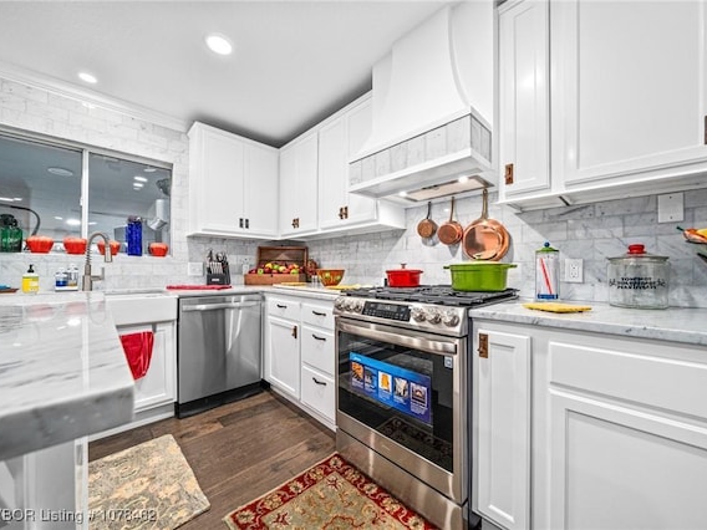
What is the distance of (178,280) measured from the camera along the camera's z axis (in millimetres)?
3014

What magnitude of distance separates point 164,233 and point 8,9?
66.9 inches

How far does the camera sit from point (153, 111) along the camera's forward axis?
284 cm

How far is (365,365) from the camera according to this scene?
167 cm

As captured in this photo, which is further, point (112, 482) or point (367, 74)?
point (367, 74)

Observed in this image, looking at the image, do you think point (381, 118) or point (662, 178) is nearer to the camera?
point (662, 178)

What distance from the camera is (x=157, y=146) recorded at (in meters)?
2.94

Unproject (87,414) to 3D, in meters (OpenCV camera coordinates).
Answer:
(-0.24, 0.13, 0.28)

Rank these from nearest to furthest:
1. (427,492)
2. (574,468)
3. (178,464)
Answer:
(574,468), (427,492), (178,464)

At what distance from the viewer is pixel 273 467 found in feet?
5.65

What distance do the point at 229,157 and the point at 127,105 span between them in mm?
879

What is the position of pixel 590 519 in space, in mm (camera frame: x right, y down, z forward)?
(795, 852, 1020)

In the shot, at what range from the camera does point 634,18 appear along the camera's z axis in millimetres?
1175

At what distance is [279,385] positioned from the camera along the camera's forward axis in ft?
8.30

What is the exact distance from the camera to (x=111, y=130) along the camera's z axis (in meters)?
2.72

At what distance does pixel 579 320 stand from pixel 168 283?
3.15 m

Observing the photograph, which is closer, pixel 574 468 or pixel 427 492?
pixel 574 468

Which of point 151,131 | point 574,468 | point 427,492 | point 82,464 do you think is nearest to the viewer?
point 82,464

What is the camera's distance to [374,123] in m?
2.12

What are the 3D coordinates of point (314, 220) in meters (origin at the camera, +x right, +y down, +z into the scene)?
(-0.36, -0.41, 2.86)

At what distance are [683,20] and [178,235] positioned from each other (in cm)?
351

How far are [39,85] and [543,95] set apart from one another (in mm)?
3438

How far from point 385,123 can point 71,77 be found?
2.40 metres
